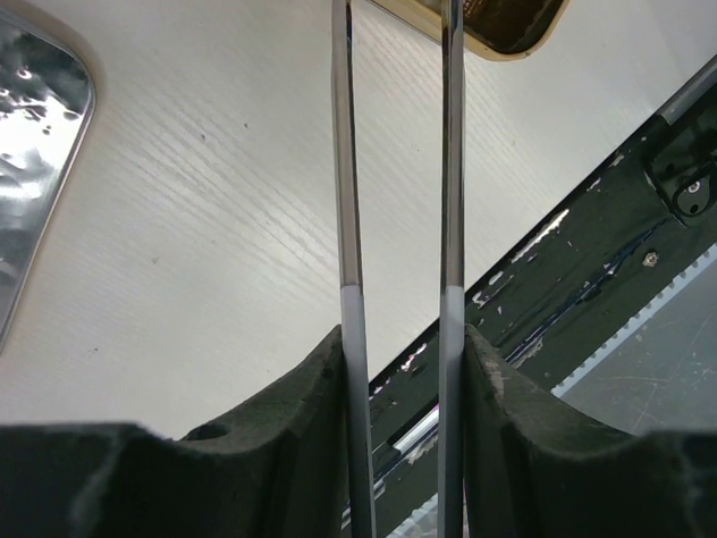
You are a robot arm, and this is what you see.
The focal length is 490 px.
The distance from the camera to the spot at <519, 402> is 8.4 centimetres.
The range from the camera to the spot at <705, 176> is 28.2 centimetres.
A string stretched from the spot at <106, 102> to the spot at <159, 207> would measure 5.1 centimetres.
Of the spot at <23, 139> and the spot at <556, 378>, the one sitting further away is the spot at <556, 378>.
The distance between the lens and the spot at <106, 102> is 22.7 centimetres.
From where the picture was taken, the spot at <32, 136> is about 22.7 centimetres away.
